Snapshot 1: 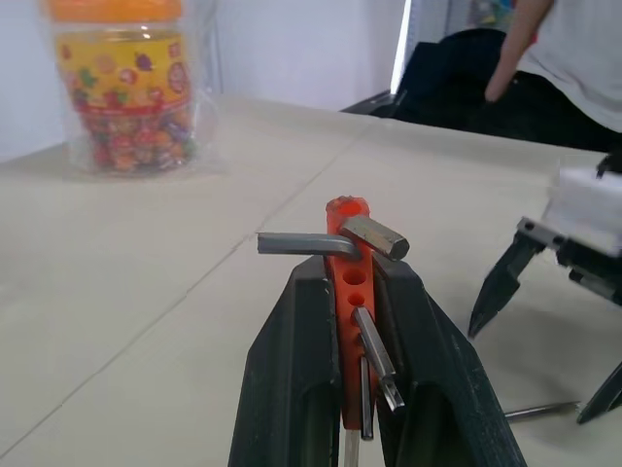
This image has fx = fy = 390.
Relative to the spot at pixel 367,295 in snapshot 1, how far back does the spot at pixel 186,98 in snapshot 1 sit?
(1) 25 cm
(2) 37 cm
2
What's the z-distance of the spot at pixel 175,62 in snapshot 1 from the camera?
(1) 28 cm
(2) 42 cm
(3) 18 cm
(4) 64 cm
2
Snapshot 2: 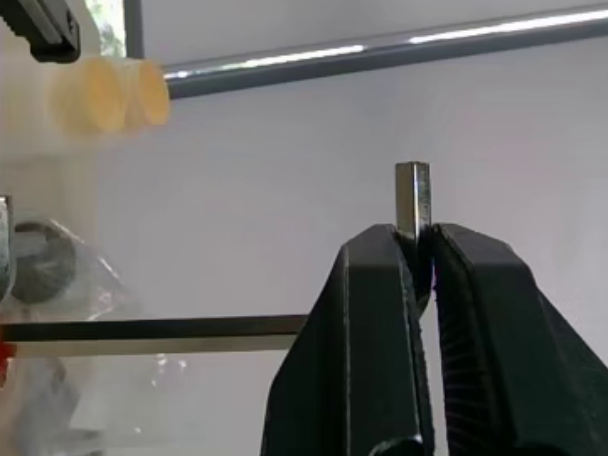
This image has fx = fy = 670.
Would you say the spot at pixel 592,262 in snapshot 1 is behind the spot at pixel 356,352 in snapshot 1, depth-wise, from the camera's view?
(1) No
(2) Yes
2
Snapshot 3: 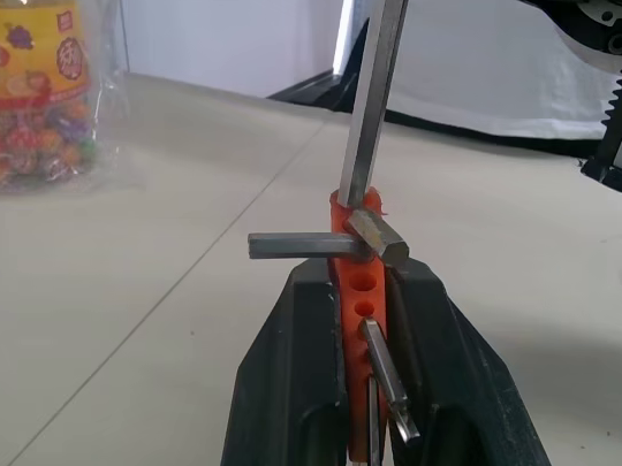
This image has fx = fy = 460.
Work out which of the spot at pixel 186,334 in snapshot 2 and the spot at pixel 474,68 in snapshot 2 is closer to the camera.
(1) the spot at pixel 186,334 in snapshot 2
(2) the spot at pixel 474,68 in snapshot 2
1
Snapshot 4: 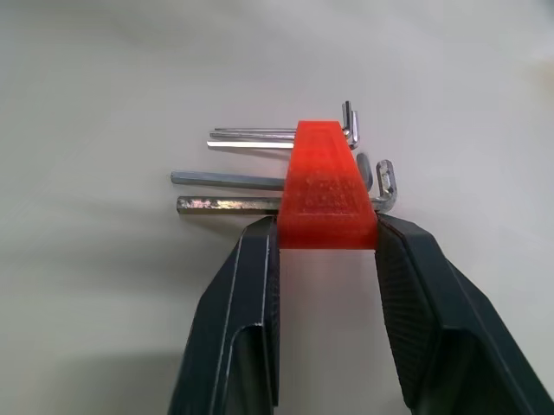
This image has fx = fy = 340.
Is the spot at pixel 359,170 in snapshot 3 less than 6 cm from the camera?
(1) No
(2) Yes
1
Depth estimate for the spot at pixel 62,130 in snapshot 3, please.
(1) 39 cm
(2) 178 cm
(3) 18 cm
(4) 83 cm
1
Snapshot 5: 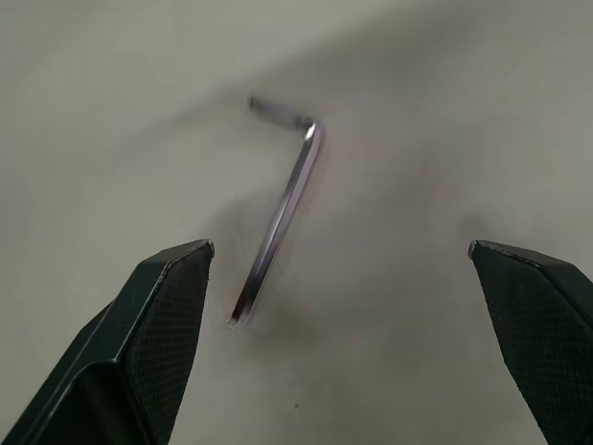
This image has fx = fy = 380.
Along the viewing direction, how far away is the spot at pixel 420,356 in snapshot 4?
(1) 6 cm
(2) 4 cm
1
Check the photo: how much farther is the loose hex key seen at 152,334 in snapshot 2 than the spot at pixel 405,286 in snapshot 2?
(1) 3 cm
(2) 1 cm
1
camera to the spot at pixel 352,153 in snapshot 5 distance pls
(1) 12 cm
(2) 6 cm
1
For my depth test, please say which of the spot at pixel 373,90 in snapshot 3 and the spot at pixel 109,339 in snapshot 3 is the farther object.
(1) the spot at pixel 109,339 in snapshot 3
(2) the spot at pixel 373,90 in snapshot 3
1
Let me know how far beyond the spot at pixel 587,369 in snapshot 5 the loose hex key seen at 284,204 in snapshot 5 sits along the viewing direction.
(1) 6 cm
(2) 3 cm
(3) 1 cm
1
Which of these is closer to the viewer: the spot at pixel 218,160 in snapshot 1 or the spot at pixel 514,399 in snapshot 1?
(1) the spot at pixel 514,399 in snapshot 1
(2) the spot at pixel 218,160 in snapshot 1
1
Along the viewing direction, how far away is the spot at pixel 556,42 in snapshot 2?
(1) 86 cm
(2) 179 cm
1
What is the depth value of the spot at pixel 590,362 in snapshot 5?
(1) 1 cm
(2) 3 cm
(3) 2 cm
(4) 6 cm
4
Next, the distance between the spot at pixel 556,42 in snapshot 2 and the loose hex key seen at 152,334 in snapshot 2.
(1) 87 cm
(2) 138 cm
1
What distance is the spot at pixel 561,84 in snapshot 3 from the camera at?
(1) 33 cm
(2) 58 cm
2
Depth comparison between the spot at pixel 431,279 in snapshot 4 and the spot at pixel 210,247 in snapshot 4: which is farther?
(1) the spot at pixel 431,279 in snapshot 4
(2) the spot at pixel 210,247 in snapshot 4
2
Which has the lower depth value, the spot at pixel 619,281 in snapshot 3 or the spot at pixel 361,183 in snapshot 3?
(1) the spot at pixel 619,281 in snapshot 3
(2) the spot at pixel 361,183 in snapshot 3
2
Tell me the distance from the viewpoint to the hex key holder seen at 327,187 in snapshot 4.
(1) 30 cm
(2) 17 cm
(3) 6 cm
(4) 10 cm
4
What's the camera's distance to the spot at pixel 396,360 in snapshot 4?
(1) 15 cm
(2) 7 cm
2
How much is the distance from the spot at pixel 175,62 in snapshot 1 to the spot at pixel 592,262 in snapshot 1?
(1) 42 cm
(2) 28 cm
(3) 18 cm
1
